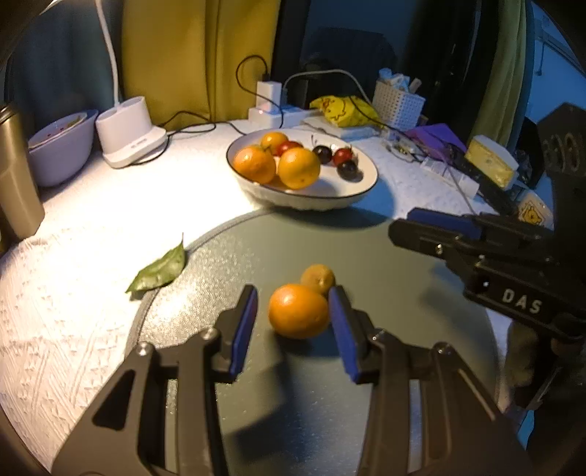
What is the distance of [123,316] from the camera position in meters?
0.12

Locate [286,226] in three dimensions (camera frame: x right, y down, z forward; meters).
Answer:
(-0.004, -0.009, 0.203)

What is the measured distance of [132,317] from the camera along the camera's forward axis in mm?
121

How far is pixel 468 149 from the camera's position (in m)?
0.34

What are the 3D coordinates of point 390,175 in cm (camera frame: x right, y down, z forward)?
(15.3, -9.3, 31.3)

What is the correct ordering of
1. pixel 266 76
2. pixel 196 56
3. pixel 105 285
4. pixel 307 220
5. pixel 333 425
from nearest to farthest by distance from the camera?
pixel 333 425 < pixel 105 285 < pixel 307 220 < pixel 196 56 < pixel 266 76

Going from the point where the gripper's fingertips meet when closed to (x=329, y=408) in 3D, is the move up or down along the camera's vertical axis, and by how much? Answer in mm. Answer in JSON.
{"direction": "down", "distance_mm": 69}

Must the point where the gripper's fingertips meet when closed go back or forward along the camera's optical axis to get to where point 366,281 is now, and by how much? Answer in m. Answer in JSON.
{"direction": "forward", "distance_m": 0.043}

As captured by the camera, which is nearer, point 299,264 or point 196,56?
point 299,264

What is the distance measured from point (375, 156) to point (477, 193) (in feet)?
0.81

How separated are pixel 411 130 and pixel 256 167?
0.39 metres

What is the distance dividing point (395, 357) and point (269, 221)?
16.2 centimetres

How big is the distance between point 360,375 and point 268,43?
1.461ft

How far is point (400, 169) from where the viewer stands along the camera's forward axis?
0.34 meters

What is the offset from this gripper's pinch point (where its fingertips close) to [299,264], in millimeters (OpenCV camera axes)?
(6, -12, 46)

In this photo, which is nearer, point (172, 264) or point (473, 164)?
point (172, 264)

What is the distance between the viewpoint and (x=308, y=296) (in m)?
0.12

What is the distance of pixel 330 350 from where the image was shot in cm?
13.1

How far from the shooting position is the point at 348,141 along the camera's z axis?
373 mm

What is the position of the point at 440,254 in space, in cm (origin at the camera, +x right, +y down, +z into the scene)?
(8.5, 1.0, 10.7)

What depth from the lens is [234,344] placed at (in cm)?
7.4

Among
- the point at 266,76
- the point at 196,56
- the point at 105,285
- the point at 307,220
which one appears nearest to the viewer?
the point at 105,285

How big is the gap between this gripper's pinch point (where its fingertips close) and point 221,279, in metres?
0.06

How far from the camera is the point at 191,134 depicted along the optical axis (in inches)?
12.87

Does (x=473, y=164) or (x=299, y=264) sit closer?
(x=299, y=264)

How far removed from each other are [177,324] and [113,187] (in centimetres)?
20.8

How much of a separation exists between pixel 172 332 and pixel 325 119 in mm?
416
